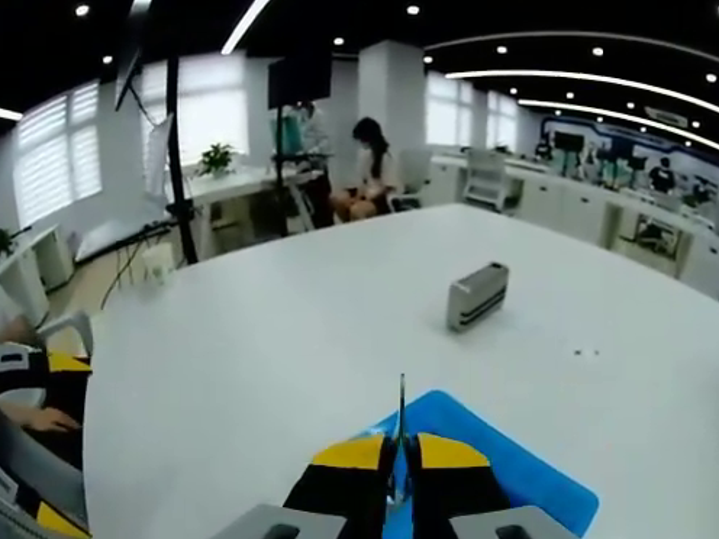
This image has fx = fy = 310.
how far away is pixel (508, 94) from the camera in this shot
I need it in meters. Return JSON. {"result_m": 5.316}
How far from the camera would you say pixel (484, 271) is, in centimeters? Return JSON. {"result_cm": 40.1}
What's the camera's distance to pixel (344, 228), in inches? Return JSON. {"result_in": 32.8}
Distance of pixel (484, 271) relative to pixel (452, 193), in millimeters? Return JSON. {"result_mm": 2833}
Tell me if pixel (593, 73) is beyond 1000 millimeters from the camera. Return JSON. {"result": true}
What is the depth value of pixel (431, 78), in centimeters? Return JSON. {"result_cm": 470.5}
